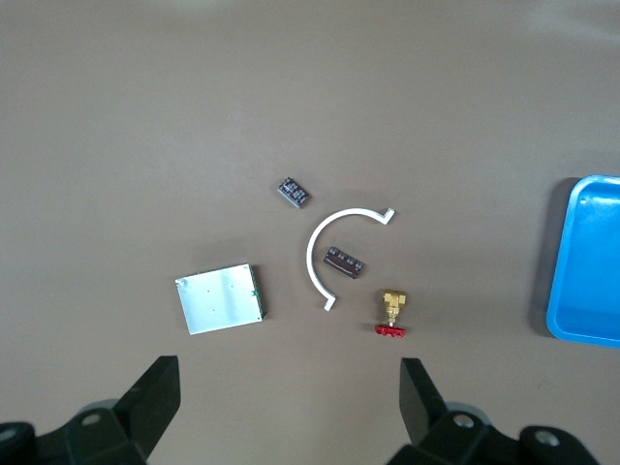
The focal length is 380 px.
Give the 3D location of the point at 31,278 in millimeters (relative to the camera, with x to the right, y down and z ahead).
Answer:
(-518, 77, 684)

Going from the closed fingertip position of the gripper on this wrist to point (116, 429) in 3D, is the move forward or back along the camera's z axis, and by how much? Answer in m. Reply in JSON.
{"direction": "back", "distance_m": 0.064}

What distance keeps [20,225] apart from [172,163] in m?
0.310

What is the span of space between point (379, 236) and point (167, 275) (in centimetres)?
37.8

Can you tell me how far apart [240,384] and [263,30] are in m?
0.609

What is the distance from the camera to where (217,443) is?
2.258 ft

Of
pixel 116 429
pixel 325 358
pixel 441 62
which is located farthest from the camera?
pixel 325 358

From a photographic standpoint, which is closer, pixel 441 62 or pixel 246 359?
pixel 441 62

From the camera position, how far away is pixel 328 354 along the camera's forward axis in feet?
2.154

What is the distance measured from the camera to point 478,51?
59.1 cm

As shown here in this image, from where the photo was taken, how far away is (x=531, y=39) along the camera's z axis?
1.913 ft

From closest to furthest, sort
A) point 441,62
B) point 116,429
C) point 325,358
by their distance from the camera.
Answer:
point 116,429, point 441,62, point 325,358

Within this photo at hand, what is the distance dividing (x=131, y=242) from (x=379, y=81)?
507 millimetres

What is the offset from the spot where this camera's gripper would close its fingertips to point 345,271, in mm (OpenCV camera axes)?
(63, -4, 455)

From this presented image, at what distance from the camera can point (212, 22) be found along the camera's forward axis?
61.7 cm

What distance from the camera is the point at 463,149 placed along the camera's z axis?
1.989 ft

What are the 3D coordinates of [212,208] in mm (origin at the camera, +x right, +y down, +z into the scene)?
(-173, -48, 647)

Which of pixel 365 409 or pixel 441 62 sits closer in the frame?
pixel 441 62

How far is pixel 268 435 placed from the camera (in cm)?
67.9

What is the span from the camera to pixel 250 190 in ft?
2.097

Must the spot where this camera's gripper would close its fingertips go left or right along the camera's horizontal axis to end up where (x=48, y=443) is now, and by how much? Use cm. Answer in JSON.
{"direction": "left", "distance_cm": 6.2}

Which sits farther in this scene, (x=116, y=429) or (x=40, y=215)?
(x=40, y=215)

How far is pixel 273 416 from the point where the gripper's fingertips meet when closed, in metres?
0.578

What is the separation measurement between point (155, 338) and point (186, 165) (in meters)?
0.317

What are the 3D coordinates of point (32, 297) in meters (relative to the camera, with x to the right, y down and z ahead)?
(-0.519, 0.113, 0.688)

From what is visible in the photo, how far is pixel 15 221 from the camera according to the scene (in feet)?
2.219

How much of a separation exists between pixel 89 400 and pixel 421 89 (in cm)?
81.3
